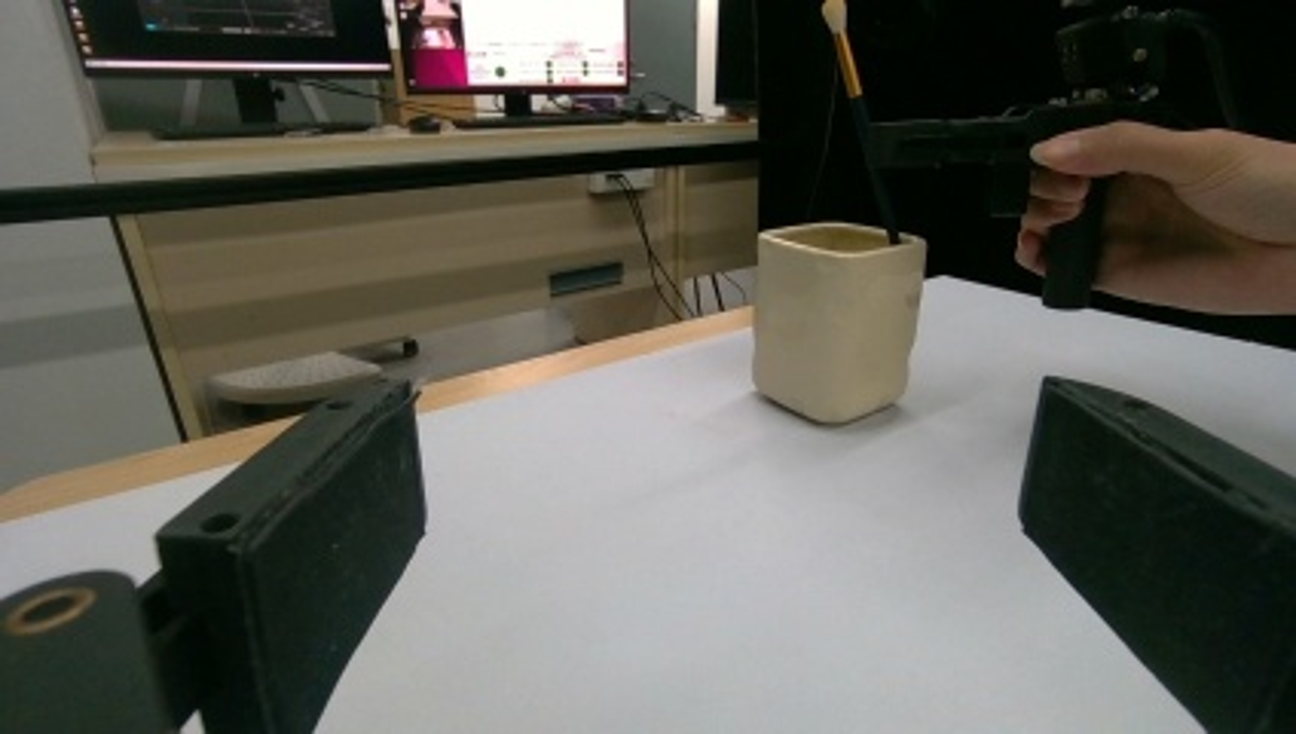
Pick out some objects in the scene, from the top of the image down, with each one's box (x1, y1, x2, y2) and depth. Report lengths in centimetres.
- computer monitor: [394, 0, 630, 116], 168.5 cm
- computer monitor: [715, 0, 758, 116], 215.5 cm
- wooden desk: [95, 125, 758, 437], 126.1 cm
- beige ceramic cup: [752, 223, 926, 422], 36.7 cm
- wooden desk: [0, 278, 1296, 734], 30.8 cm
- wooden desk: [0, 306, 752, 523], 43.1 cm

